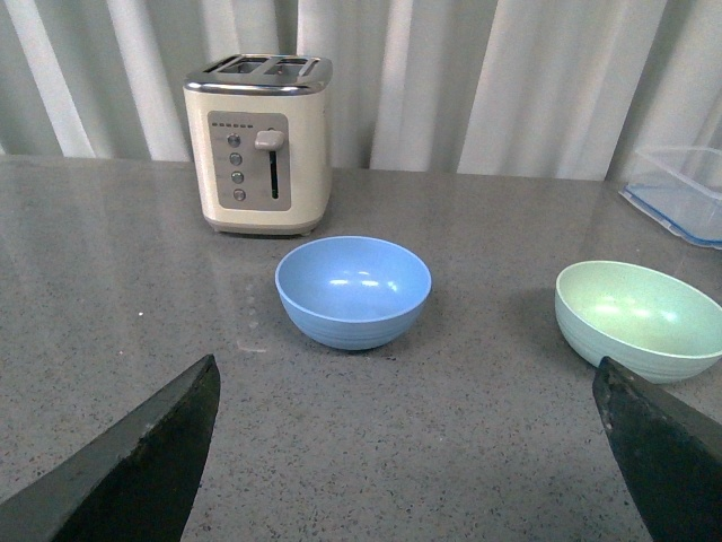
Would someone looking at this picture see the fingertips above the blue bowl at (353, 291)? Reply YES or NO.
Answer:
NO
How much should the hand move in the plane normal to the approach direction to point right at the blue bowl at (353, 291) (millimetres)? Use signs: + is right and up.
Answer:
(-15, -164)
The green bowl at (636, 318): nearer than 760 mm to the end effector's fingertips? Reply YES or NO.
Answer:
YES
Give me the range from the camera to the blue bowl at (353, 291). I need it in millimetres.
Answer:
443
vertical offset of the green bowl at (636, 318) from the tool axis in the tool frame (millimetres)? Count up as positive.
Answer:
-170
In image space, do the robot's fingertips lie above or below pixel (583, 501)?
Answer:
above
